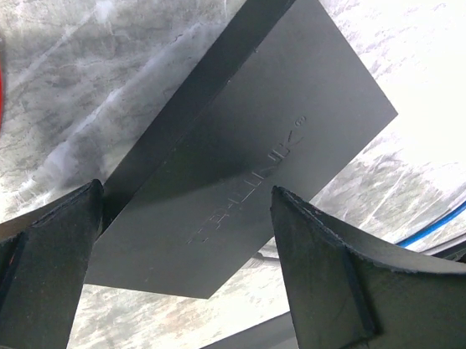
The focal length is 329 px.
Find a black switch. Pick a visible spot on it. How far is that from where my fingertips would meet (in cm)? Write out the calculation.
Where the fingertips would meet: pixel (186, 191), depth ≈ 14.9 cm
Black switch: pixel (251, 142), depth ≈ 14.1 cm
Forward = object depth − fingertip depth = 14.1 − 14.9 = -0.8 cm
Right of the fingertips ≈ 2.8 cm
Down from the fingertips ≈ -2.2 cm
Distance = √(forward² + right² + down²) = √((-0.8)² + 2.8² + (-2.2)²) = 3.6 cm
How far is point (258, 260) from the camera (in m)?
0.259
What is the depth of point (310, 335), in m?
0.097
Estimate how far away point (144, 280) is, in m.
0.173
